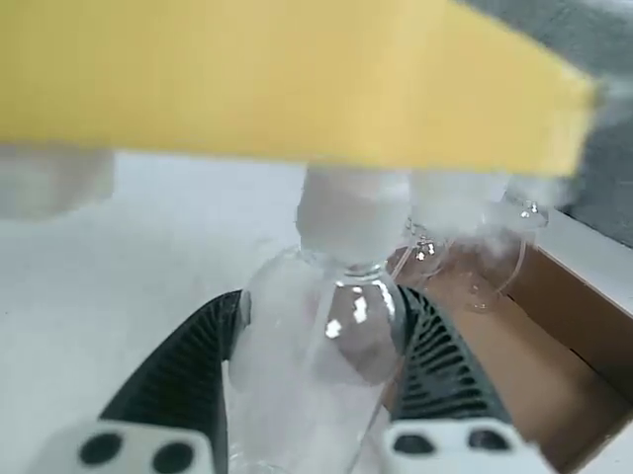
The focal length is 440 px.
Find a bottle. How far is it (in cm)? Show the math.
Pixel: (319, 346)
Edges: (243, 319), (404, 324)
Size in pixels = √((404 − 243)² + (324 − 319)²) = 161 px
True size ≈ 4.2 cm
Distance from the camera = focal length × true size / size in pixels = 440 × 4.2 / 161 = 11.5 cm
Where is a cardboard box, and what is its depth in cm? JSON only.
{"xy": [552, 345], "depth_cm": 32.9}
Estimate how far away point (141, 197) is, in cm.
41.2
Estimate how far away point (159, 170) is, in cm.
45.0
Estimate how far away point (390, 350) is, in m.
0.116
